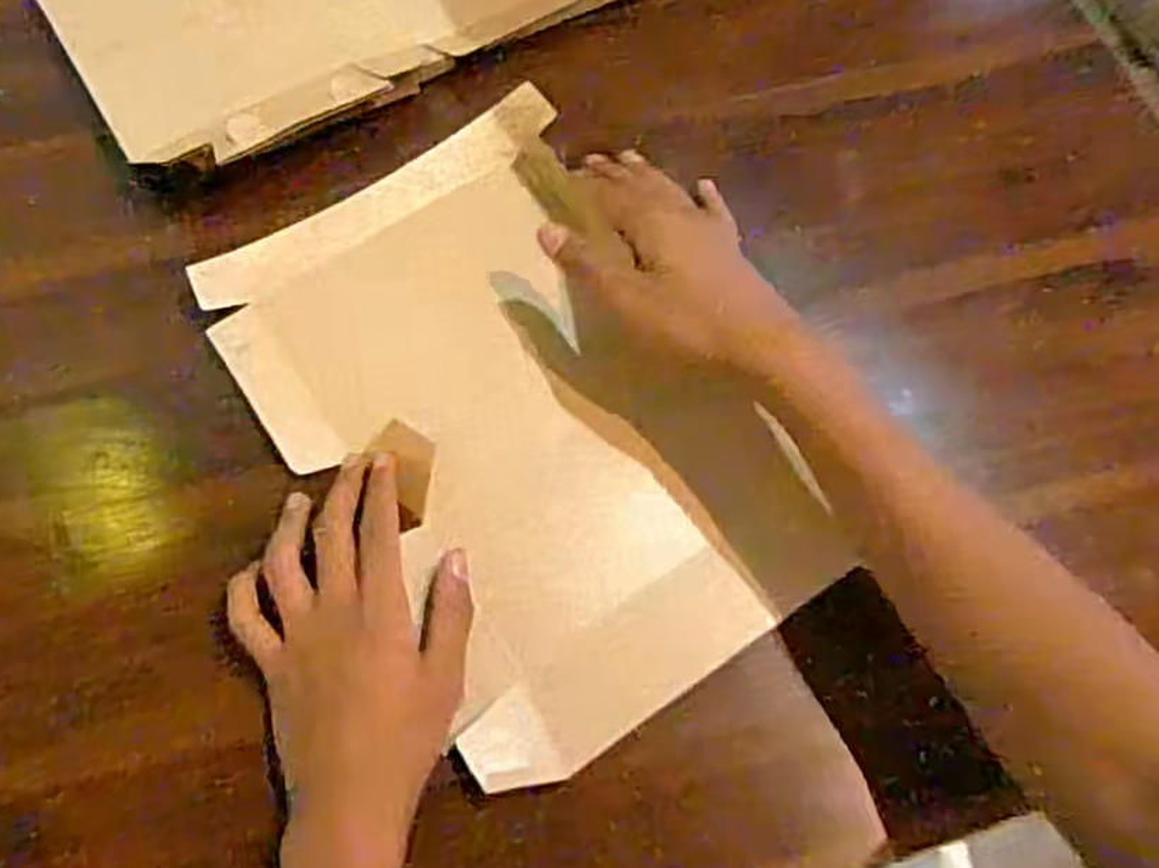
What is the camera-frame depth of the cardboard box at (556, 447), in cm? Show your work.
Opposite edges: (373, 182), (684, 693)
Real size across the line of sight: about 31.4 cm
Size in the image = sqrt((684 - 373)^2 + (693 - 182)^2) = 598 px
Focal length: about 1010 px
Depth = focal length * real size / size in the image = 1010 * 31.4 / 598 = 53.0 cm
